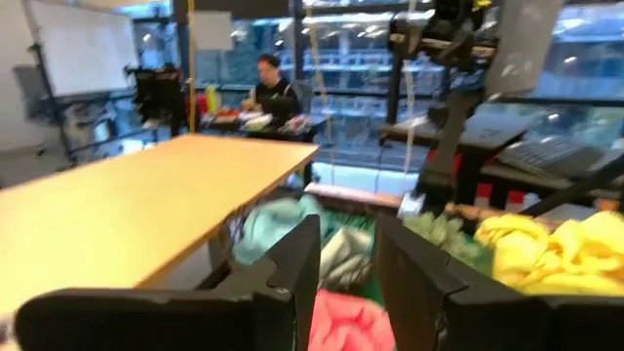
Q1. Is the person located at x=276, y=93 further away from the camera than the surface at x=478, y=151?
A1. yes

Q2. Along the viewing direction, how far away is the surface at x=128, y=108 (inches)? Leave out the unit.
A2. 145.2

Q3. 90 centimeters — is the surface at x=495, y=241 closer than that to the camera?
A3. yes

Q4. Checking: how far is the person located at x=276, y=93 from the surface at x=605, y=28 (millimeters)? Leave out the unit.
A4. 2841

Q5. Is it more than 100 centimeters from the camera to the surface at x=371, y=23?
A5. yes

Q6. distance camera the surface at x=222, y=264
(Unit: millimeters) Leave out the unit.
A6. 661

